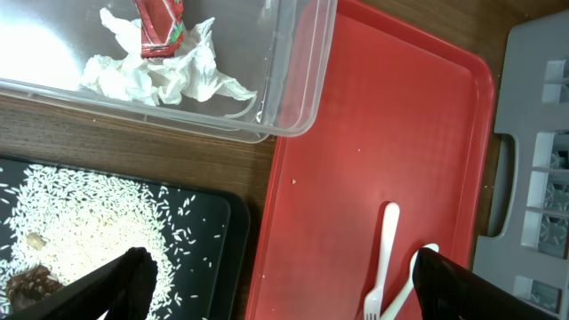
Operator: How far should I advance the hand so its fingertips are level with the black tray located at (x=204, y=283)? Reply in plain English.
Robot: The black tray located at (x=204, y=283) lies ahead of the gripper tips, along the gripper axis, by 0.127 m.
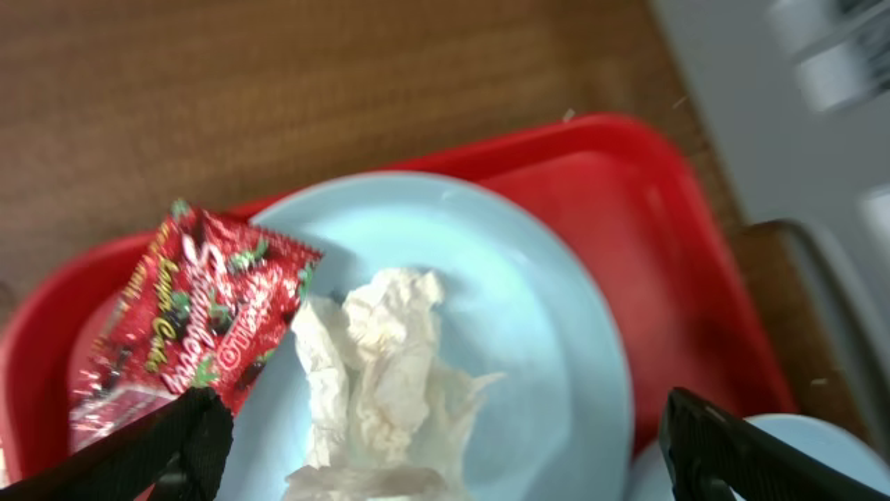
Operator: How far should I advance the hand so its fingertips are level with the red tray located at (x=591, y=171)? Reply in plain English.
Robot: The red tray located at (x=591, y=171) lies ahead of the gripper tips, along the gripper axis, by 0.154 m.
